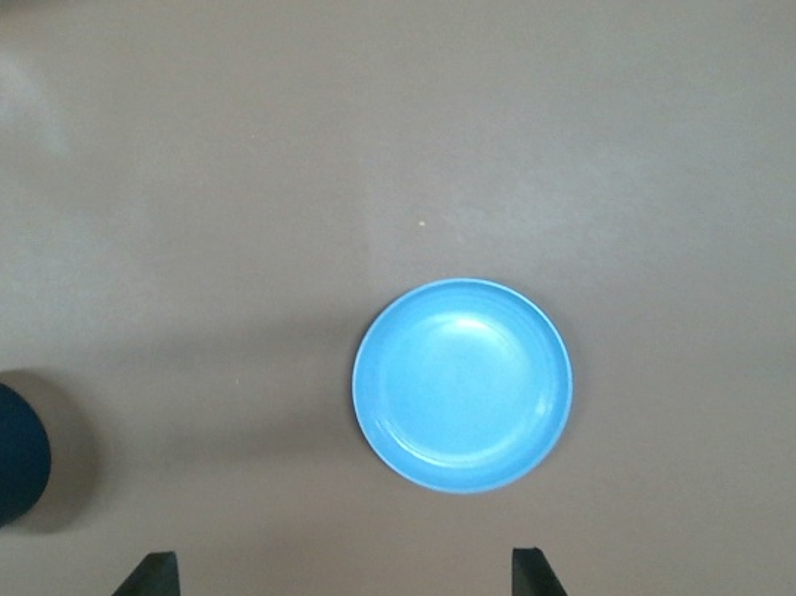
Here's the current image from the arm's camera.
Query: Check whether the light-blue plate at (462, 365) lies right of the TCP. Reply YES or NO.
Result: YES
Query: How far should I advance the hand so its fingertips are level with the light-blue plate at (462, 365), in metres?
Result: Roughly 0.360 metres
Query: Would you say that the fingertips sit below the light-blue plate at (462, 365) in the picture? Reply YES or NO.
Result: YES
